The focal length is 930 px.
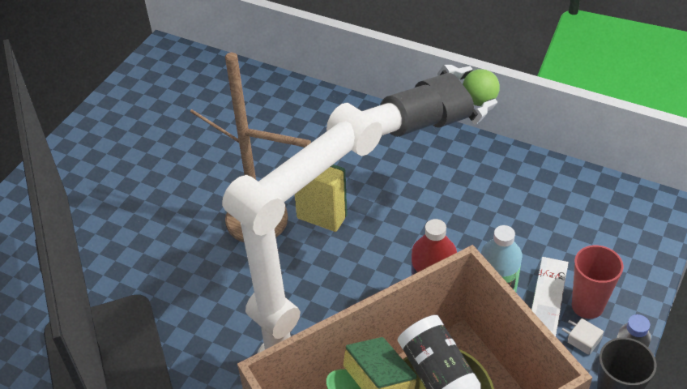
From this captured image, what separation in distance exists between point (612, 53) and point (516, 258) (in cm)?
138.1

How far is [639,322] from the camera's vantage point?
1.33 meters

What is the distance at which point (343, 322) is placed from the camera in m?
1.28

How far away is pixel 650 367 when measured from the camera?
1.30 metres

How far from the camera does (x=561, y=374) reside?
1243 mm

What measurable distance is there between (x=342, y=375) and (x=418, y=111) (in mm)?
383

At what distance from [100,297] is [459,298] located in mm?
583

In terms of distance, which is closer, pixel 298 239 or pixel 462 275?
pixel 462 275

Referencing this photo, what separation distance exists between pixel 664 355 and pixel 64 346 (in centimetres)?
189.7

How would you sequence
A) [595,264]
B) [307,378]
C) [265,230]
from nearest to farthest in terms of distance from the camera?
[265,230] < [307,378] < [595,264]

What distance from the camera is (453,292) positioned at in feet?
4.55

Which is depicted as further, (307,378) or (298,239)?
(298,239)

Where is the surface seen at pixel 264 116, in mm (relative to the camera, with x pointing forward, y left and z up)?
(1801, 153, 151)

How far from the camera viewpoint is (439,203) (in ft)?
5.36

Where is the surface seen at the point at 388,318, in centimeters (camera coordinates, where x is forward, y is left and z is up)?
(133.6, -6.5, -17.7)

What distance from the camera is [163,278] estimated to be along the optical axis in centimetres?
154.2

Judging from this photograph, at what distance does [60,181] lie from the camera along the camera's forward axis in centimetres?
145.9

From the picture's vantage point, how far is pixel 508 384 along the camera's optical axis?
1381 millimetres

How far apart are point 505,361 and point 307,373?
0.987 ft

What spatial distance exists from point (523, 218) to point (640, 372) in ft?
1.19

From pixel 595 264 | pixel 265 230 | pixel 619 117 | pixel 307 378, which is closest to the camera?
pixel 265 230

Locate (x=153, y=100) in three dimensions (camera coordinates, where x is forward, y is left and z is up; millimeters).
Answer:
(1845, 377, 187)
